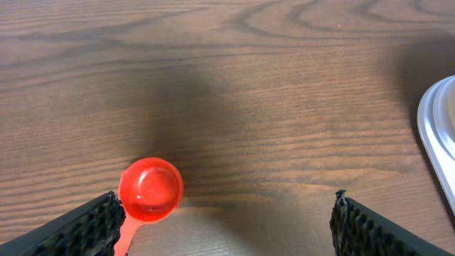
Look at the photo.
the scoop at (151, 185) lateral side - Left
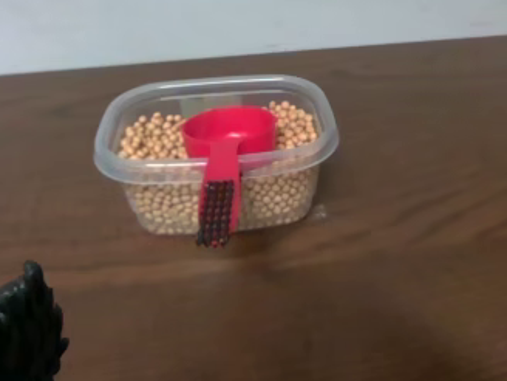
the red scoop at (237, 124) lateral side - Left
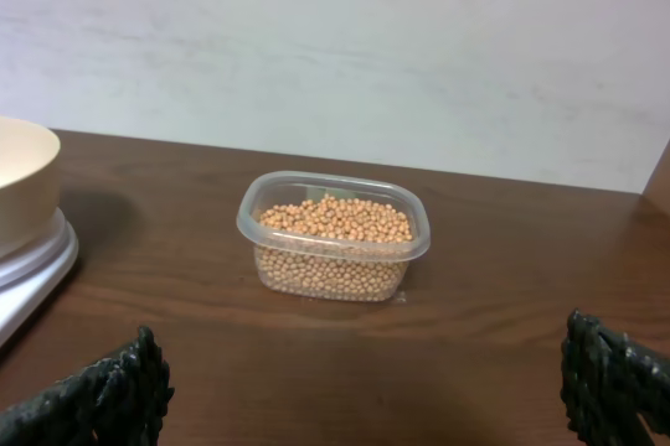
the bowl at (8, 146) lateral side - Left
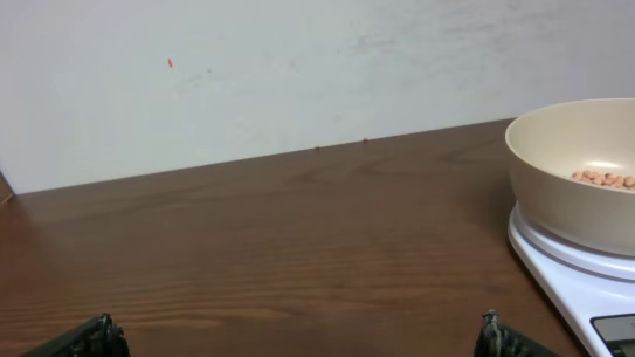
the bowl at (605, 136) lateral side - Right
